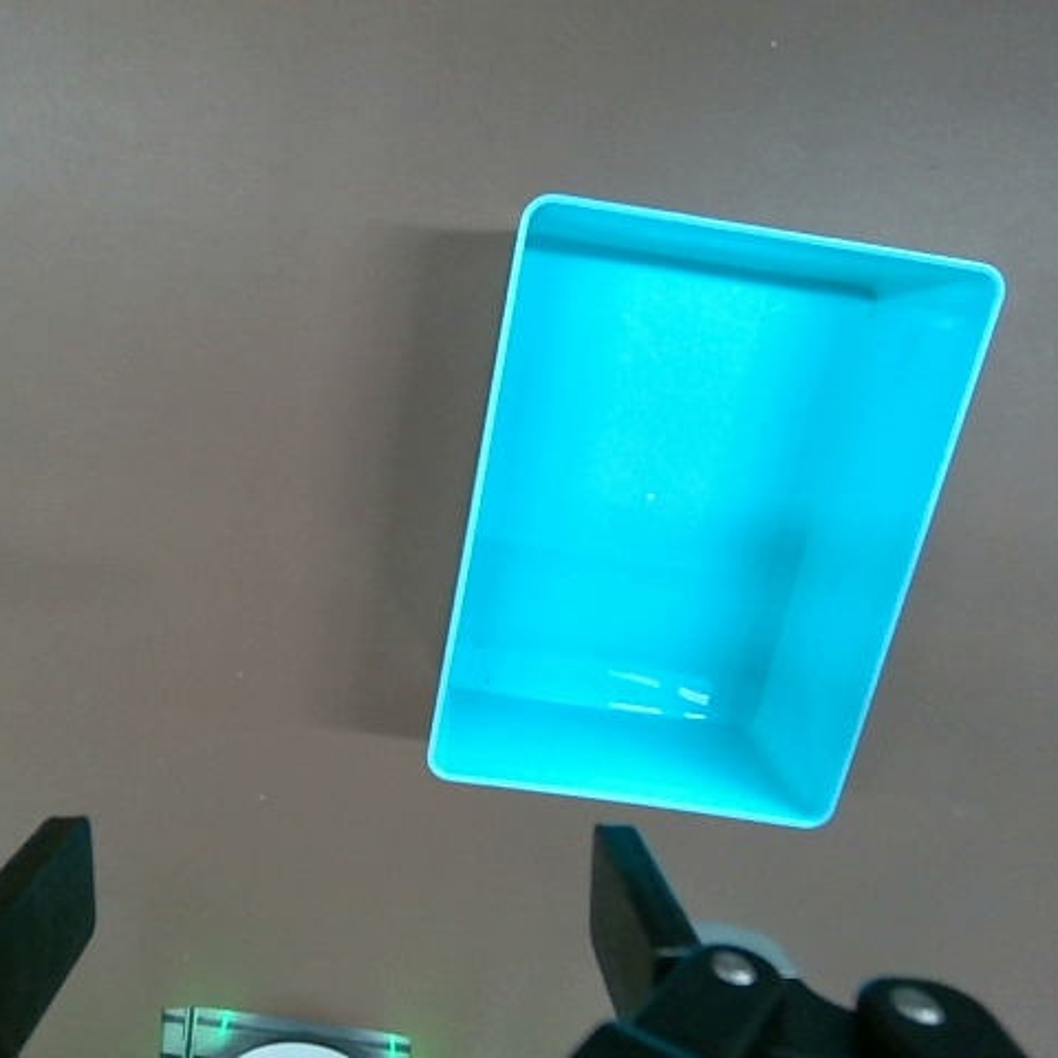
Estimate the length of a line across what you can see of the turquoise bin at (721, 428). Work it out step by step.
Real span ≈ 25.0 cm
Edges: (477, 480), (915, 556)
Span in the image = √((915 - 477)² + (556 - 480)²) = 445 px
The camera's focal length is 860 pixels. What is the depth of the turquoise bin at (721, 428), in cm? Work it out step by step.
Depth = focal length · real span / span in the image = 860 · 25.0 / 445 = 48.3 cm
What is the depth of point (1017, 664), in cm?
57.6
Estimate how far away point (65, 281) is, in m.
0.518
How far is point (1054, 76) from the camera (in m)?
0.480
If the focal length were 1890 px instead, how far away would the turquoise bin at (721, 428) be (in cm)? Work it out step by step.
Depth = focal length · real span / span in the image = 1890 · 25.0 / 445 = 106.2 cm
